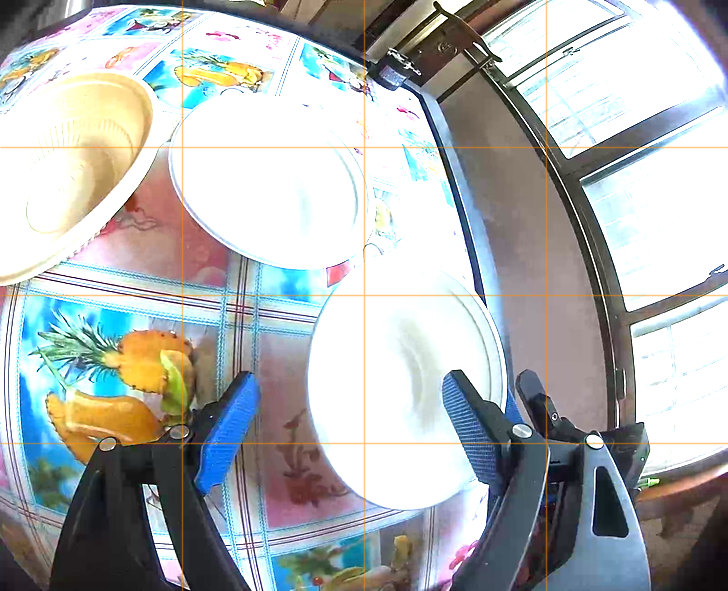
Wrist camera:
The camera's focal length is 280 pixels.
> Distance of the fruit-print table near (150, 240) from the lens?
128mm
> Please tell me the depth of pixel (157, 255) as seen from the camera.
129mm
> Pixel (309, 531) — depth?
128mm
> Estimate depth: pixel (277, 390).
150mm
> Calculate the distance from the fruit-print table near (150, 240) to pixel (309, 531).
198mm
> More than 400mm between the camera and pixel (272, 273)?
no
